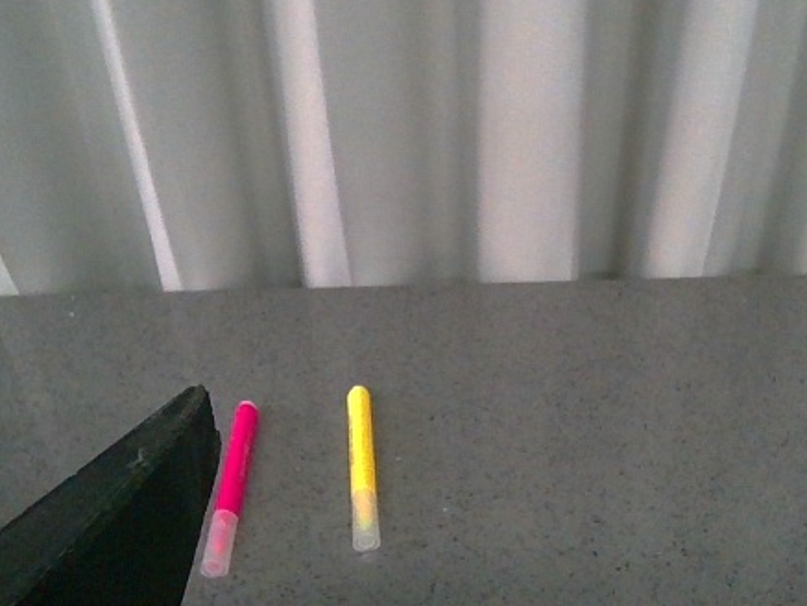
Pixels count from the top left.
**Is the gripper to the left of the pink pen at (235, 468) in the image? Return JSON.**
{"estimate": false}

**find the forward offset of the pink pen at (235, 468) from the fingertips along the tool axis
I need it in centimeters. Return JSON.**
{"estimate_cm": 25.2}

